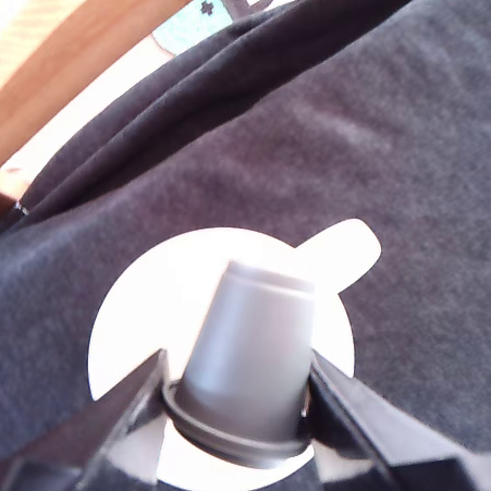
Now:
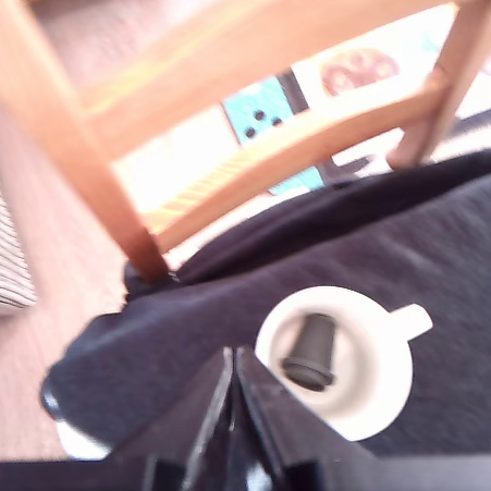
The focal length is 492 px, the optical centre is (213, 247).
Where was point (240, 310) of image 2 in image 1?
[93, 263]
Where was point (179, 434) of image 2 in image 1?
on the gripper
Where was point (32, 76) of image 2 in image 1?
out of view
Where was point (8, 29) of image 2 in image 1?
out of view
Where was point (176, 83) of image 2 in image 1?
out of view
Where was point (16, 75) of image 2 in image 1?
out of view
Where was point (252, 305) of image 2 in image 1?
[110, 251]
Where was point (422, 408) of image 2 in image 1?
[379, 350]
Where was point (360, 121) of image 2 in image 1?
out of view
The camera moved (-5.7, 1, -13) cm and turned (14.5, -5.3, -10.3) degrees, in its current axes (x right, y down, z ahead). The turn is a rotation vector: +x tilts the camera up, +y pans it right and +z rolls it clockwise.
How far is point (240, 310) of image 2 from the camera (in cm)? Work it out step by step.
Same point in image 1: (93, 263)
Lens distortion: small
With the camera's turn undone = (93, 263) rotated by (-14.5, 5.3, 10.3) degrees = (125, 371)
Shift in x = 125 - 240 = -115 px
Pixels from centre = 125 - 213 = -88 px
Depth = (focal length · move right - pixels from centre · move ahead) / shift = (492 · (-5.7) - (-88) · (-13)) / (-115) = (-2804.4 - 1144) / (-115) = -3948.4 / (-115) = 34.3 cm
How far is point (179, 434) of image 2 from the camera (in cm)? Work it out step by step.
Same point in image 1: it moves with the camera, so can't triangulate
Depth ≈ 8.6 cm
